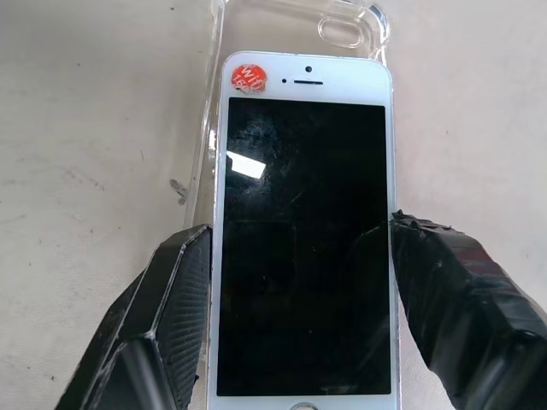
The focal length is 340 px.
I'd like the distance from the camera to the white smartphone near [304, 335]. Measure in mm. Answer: 92 millimetres or so.
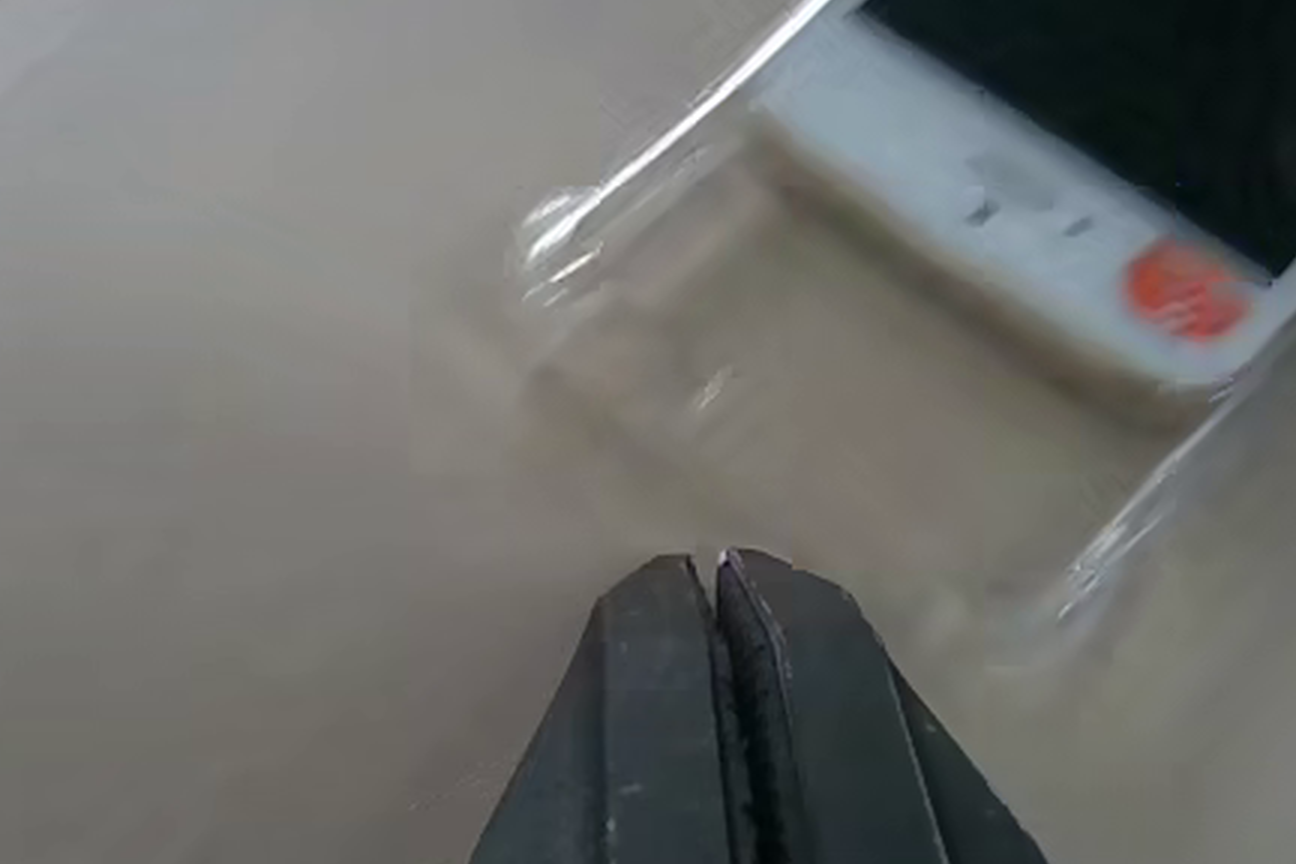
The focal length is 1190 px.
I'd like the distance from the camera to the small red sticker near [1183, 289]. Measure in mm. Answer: 106 millimetres or so.
